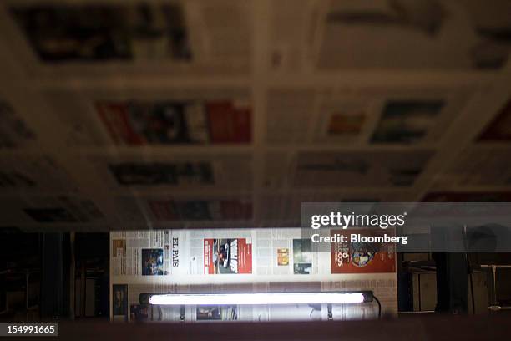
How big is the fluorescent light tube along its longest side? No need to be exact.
That's around 4 feet.

